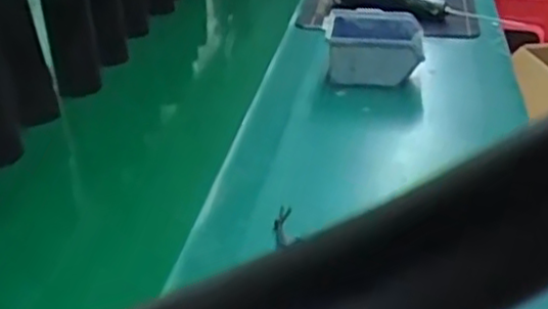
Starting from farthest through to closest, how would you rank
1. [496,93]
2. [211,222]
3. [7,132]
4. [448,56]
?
1. [448,56]
2. [496,93]
3. [7,132]
4. [211,222]

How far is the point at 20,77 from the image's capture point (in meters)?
0.917

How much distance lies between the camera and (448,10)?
4.106ft

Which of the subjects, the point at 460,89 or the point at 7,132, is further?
the point at 460,89

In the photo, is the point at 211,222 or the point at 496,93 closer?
the point at 211,222

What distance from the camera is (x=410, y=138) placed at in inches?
35.08

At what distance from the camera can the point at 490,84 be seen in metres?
1.025

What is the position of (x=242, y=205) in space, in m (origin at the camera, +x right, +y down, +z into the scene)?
(-0.030, 0.051, 0.732)

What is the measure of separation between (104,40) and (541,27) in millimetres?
1923

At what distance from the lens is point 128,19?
3.845 ft

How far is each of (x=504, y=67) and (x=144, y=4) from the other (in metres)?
0.587

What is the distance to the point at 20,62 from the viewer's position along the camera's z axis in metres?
0.915

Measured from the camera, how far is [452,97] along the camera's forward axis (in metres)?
0.993

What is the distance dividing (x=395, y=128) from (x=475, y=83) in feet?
0.619

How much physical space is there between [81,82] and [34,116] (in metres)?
0.111

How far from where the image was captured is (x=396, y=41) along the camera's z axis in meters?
1.002

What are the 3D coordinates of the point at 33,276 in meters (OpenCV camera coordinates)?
(-0.286, 0.149, 0.911)

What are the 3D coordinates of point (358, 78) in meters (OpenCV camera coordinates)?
(0.119, -0.106, 1.002)

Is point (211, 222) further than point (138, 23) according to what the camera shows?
No

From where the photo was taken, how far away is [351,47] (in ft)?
3.250

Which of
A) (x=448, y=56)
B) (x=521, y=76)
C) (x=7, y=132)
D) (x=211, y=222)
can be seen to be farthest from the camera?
(x=521, y=76)

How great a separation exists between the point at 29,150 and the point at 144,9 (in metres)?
0.391

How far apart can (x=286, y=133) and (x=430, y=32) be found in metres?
0.473
